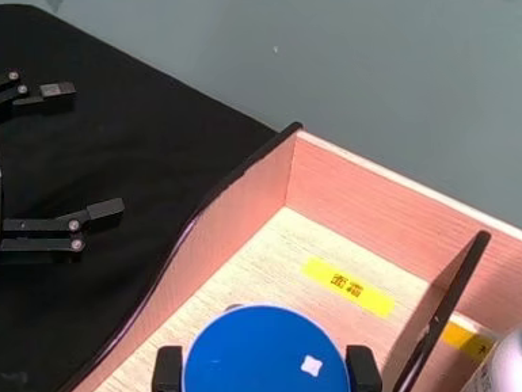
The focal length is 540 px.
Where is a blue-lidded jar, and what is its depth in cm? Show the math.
Pixel: (263, 388)
Opposite edges: (183, 387), (349, 387)
Apparent size = 349 - 183 = 166 px
Real size ~ 4.7 cm
Distance = focal length * real size / apparent size = 540 * 4.7 / 166 = 15.3 cm
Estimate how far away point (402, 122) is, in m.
0.436
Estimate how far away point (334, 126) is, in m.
0.483
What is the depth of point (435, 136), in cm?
42.2
